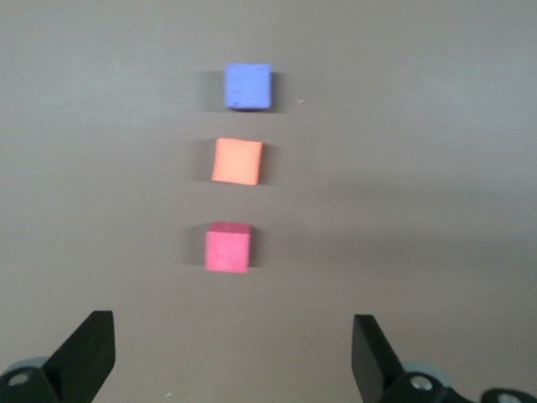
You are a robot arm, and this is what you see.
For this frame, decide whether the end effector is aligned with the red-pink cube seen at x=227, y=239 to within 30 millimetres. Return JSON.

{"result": false}

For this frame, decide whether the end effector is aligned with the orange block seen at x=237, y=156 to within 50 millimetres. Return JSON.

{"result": false}

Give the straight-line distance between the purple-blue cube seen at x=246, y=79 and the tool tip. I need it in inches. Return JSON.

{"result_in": 17.6}

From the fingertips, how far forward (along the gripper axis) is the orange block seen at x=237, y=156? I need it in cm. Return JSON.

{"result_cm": 42.0}

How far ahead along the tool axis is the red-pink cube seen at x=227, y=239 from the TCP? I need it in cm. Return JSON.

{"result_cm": 41.9}

